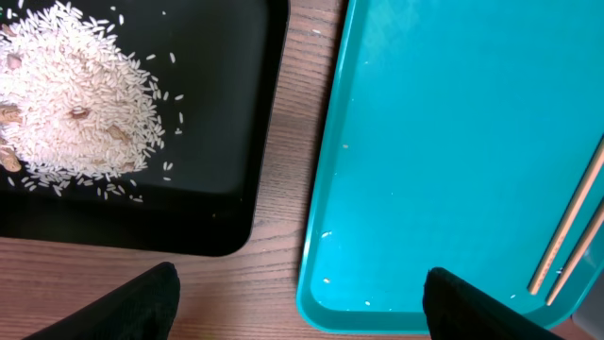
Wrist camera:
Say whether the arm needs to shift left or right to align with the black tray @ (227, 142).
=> Left.
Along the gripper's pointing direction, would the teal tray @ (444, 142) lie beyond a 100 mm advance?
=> Yes.
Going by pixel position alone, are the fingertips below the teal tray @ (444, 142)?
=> Yes.
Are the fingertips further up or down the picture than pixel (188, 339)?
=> Up.
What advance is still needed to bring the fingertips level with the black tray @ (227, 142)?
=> ~13.9 cm.
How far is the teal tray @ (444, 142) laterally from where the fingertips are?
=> 11.3 cm right.
